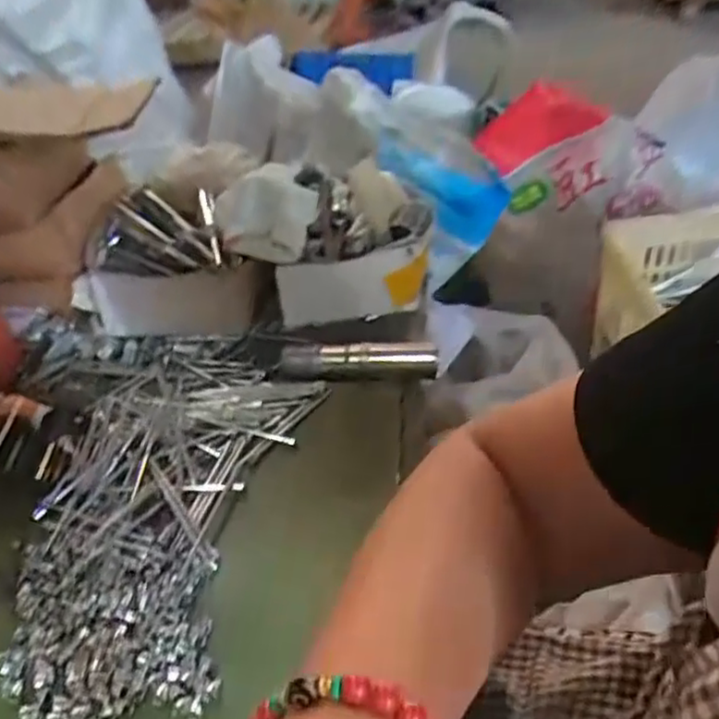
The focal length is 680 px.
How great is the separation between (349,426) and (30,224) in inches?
11.95

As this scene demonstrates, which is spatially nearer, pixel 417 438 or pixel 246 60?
pixel 417 438

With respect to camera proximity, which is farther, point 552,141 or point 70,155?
point 552,141

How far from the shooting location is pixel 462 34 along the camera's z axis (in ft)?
6.398

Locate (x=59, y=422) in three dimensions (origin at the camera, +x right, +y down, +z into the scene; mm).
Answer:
(-217, 46, 494)

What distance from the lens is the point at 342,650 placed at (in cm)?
28.8

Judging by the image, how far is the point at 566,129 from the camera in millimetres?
1004

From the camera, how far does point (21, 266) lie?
0.586m

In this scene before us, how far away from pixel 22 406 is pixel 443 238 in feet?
2.160

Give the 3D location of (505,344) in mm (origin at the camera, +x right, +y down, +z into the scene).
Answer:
(226, -24, 1054)

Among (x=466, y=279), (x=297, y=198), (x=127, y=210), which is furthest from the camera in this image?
(x=466, y=279)

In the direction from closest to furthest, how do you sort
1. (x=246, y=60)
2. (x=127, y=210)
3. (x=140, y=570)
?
(x=140, y=570)
(x=127, y=210)
(x=246, y=60)

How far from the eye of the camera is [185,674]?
13.71 inches

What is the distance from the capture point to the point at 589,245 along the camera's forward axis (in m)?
1.174

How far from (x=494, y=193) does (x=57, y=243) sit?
614 mm

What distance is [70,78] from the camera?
147.1cm

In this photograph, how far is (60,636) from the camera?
0.370 meters

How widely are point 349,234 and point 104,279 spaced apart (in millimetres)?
208

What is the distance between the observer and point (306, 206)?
547 millimetres

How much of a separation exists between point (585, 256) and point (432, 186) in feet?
1.288

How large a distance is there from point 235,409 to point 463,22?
180.5cm

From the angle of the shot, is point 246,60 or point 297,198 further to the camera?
point 246,60

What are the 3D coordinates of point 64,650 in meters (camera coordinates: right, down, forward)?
(-0.157, 0.155, 0.363)
